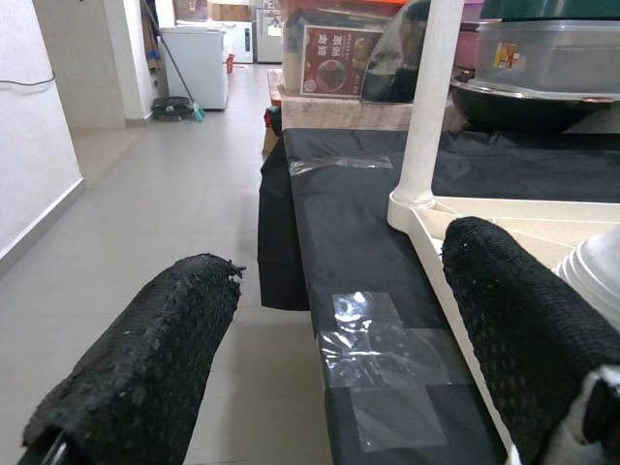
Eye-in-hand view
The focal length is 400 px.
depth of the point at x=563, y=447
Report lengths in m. 0.062 m.
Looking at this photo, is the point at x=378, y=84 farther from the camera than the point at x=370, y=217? Yes.
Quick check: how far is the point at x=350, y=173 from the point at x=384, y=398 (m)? 0.425 m.
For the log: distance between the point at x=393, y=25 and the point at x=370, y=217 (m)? 0.791 m.
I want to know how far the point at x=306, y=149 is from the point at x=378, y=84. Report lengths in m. 0.514 m.
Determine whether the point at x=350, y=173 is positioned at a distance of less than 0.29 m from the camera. No.
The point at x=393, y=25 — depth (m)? 1.071 m.
